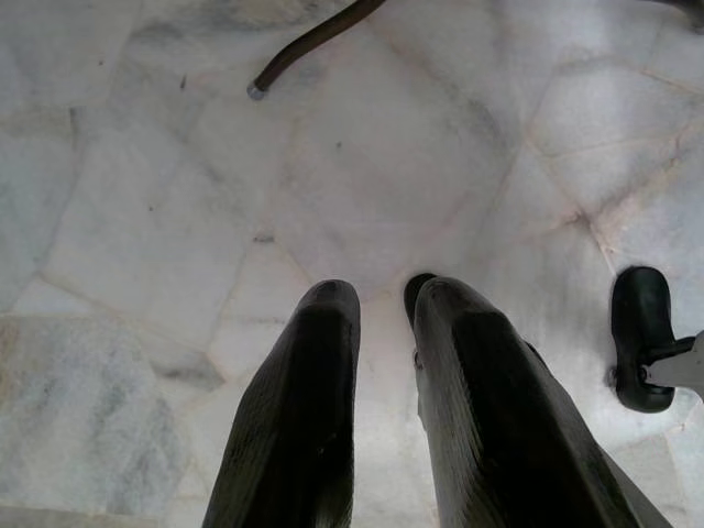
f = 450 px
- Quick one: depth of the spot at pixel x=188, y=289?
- I'd estimate 715 millimeters.
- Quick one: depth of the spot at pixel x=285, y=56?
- I'd estimate 611 millimeters.
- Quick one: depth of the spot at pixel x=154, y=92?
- I'd estimate 747 millimeters.
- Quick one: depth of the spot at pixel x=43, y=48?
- I'd estimate 840 millimeters.
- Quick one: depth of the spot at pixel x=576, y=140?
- I'd estimate 637 millimeters.
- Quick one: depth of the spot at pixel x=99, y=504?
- I'd estimate 736 millimeters.
